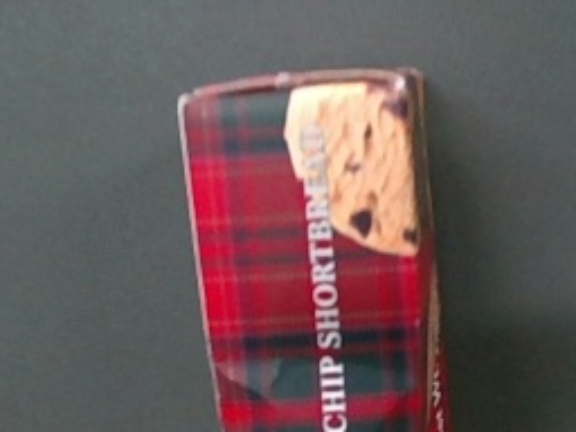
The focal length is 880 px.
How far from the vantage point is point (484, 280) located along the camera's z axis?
0.239 metres

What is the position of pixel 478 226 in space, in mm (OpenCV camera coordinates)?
(53, 3, 237)

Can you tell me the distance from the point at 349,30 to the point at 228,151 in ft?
0.274

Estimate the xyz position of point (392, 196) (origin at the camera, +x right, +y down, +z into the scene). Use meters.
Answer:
(0.020, -0.004, 0.163)

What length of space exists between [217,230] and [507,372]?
0.112 meters

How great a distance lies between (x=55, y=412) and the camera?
0.851 ft

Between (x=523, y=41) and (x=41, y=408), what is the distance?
0.562 ft

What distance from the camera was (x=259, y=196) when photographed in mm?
165

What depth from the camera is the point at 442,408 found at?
7.70 inches

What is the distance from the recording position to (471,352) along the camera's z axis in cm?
24.2

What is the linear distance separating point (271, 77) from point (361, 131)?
8.3 cm

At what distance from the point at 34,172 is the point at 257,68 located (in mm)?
68

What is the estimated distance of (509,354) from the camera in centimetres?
24.1

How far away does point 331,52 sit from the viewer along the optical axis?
0.237 m

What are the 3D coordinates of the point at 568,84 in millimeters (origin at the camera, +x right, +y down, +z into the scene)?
(75, -35, 230)

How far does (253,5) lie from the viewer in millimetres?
238

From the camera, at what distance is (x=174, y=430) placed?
256 millimetres
